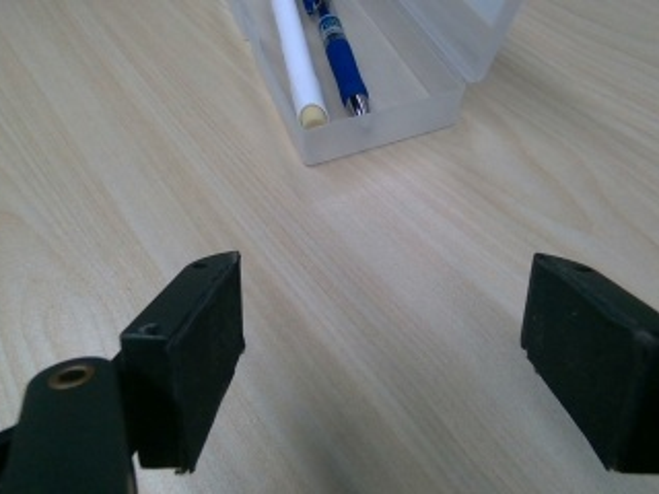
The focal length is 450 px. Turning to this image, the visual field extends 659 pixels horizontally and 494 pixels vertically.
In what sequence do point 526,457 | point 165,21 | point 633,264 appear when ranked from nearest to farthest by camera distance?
1. point 526,457
2. point 633,264
3. point 165,21

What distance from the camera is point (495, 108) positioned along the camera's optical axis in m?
0.198

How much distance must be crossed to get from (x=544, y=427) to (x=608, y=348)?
67 millimetres

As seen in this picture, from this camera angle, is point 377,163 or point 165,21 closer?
point 377,163

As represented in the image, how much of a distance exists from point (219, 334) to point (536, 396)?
3.89 inches

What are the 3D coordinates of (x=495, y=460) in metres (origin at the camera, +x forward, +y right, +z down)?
(0.122, 0.046, 0.059)

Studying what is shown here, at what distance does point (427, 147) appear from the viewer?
0.611 feet

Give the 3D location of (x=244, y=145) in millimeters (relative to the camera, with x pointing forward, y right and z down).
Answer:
(188, -36, -43)

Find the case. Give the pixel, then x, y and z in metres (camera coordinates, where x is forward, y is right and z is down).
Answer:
[388, 128], at (0.180, 0.024, -0.048)

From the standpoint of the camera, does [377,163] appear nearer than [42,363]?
No

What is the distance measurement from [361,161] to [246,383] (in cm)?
9.7

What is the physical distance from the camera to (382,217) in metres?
0.167

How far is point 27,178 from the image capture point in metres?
0.181

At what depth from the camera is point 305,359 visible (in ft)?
0.456

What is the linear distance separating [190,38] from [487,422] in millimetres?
221

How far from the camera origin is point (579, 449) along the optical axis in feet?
0.403

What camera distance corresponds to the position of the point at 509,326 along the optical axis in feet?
0.470

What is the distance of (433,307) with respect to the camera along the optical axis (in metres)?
0.147
